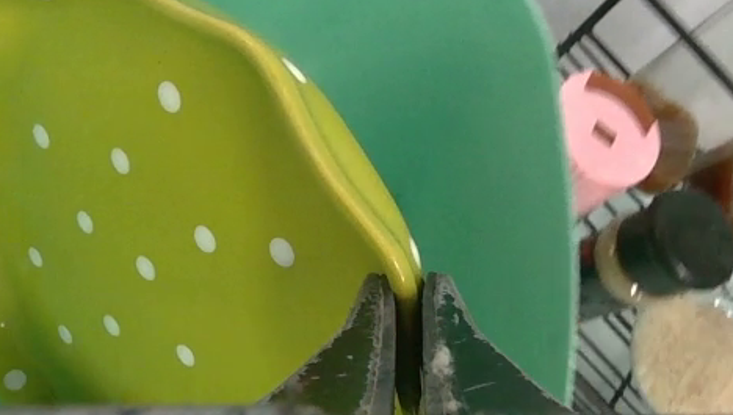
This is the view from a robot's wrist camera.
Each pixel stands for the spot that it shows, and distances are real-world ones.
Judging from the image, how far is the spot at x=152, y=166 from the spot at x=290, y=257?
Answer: 5.2 centimeters
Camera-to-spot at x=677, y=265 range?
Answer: 23.8 centimeters
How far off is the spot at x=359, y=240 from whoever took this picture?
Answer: 14.7 centimeters
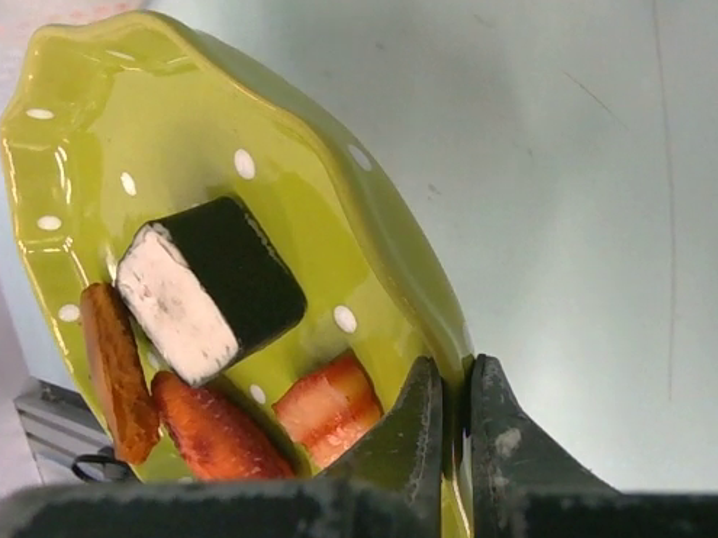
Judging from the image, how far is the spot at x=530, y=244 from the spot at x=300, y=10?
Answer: 15.5 centimeters
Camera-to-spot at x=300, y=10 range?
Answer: 30.2 centimeters
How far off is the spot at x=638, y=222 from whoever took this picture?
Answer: 21.3 centimeters
